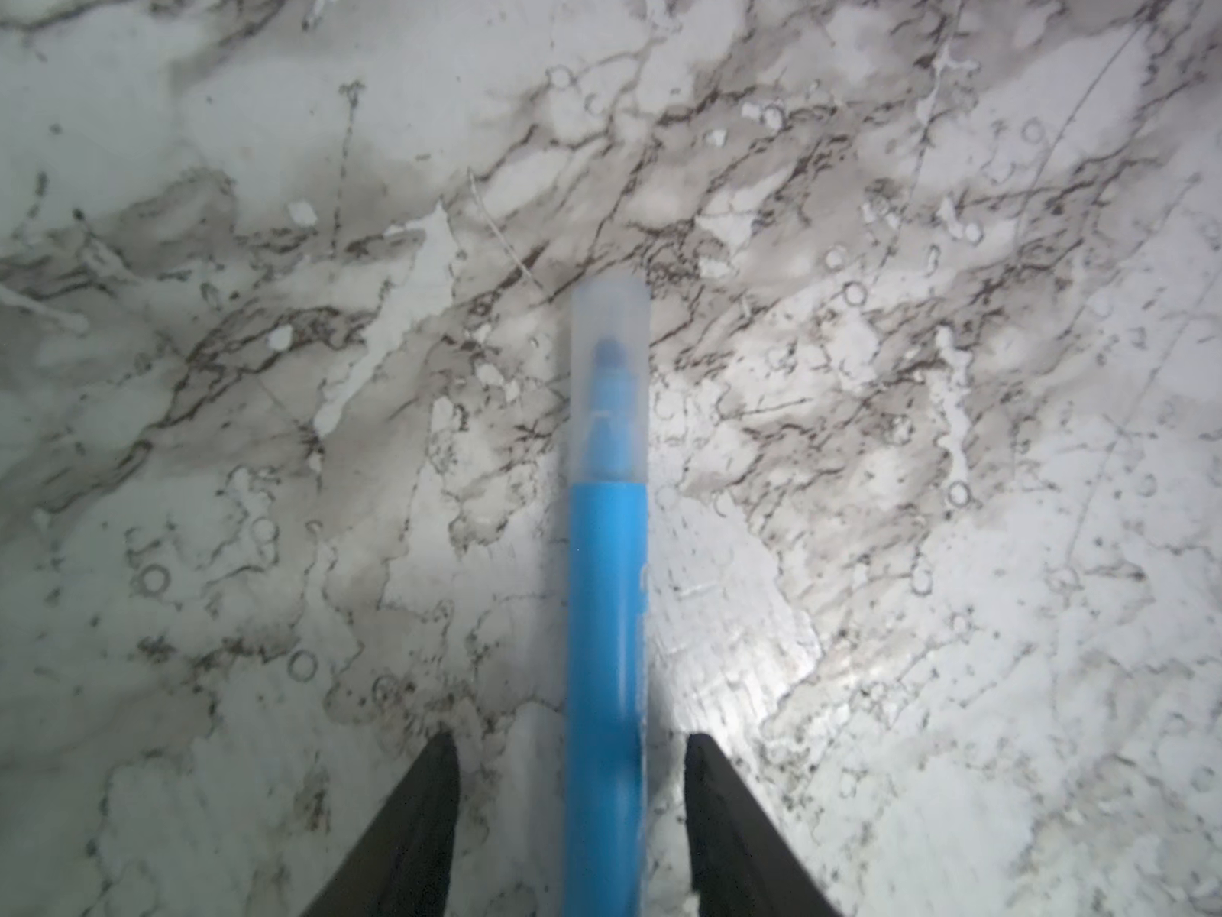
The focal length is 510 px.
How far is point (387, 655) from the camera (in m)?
0.097
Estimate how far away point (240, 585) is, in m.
0.095
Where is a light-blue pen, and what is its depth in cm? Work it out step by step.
Position in the image: (602, 539)
Opposite edges: (570, 594), (645, 595)
Span in pixels = sqrt((645 - 570)^2 + (595 - 594)^2) = 75 px
True span: about 1.4 cm
Distance = focal length * true span / span in pixels = 510 * 1.4 / 75 = 9.5 cm
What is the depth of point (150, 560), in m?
0.094
